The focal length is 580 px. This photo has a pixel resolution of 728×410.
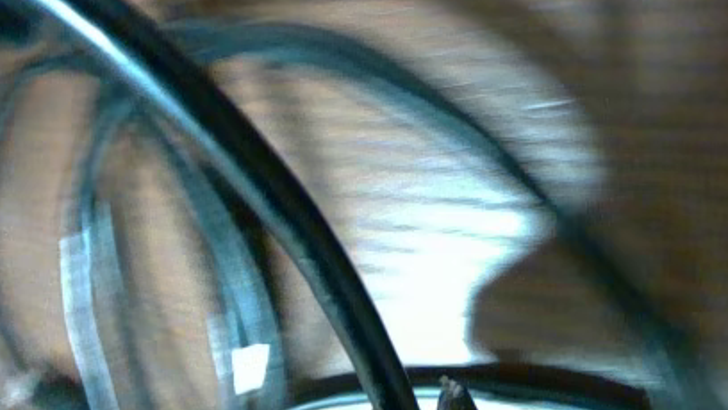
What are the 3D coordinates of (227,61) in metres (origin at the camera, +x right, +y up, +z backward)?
(-0.026, 0.028, -0.117)

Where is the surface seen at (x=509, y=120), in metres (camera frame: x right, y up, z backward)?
(0.023, 0.013, -0.091)

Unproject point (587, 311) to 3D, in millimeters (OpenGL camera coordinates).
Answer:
(37, -17, -92)

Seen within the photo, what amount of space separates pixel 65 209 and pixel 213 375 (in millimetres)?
60

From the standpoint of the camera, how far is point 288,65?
110 mm

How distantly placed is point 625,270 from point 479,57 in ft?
0.133

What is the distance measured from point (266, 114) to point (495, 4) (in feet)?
0.162

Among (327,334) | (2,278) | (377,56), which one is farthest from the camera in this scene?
(2,278)

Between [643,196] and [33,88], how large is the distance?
5.68 inches

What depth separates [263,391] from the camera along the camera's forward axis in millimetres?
136

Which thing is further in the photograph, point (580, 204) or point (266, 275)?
point (266, 275)

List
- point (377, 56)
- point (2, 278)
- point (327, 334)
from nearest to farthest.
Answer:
point (377, 56) < point (327, 334) < point (2, 278)

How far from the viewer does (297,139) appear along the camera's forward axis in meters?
0.114

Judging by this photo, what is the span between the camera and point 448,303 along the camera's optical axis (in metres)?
0.105

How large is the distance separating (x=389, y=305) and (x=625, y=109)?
0.056 meters

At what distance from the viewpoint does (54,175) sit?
0.157 m

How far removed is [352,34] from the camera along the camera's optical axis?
10.2 centimetres

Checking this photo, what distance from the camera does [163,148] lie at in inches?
5.23

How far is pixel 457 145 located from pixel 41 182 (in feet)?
0.393

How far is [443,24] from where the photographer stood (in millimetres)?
93

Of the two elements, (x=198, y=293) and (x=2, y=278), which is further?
(x=2, y=278)

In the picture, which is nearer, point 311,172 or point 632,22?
point 632,22

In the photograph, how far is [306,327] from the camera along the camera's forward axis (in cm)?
12.4
